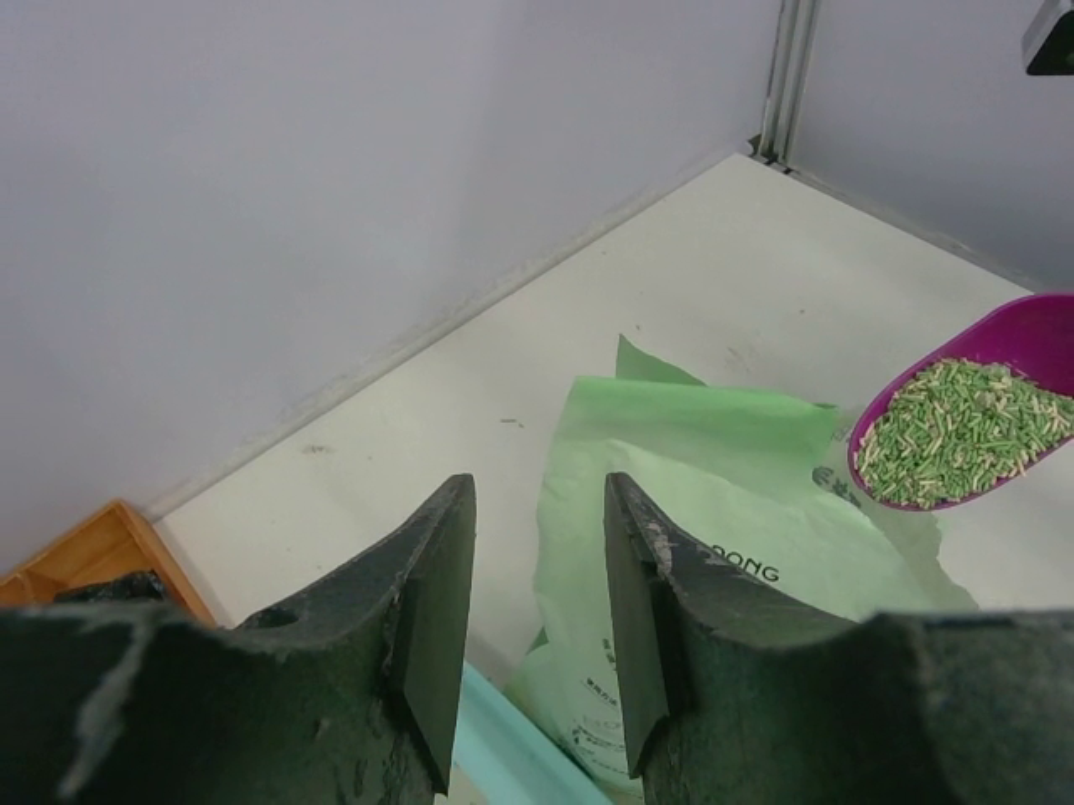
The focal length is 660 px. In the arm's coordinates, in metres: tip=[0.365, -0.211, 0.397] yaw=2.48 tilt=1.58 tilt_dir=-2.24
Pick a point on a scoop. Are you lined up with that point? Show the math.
Scoop: pixel (1027, 334)
Where the gripper would land if lowered straight down: (604, 744)
Error right in the picture: about 0.198 m
Error up in the picture: about 0.116 m
Picture right, in the arm's axes = (cos(yaw), sin(yaw)) = (cos(2.48), sin(2.48)) = (-0.789, 0.614)
Picture up, in the arm's axes = (-sin(yaw), cos(yaw)) = (-0.614, -0.789)
Move = error right * picture right + error up * picture up = 0.198 * (-0.789, 0.614) + 0.116 * (-0.614, -0.789) = (-0.227, 0.030) m
New position = tip + move = (0.365, -0.211) + (-0.227, 0.030) = (0.138, -0.181) m
Length of the move = sqrt((-0.227)^2 + 0.030^2) = 0.229 m
Lined up (within 0.02 m)? 0.229 >= 0.02, so no
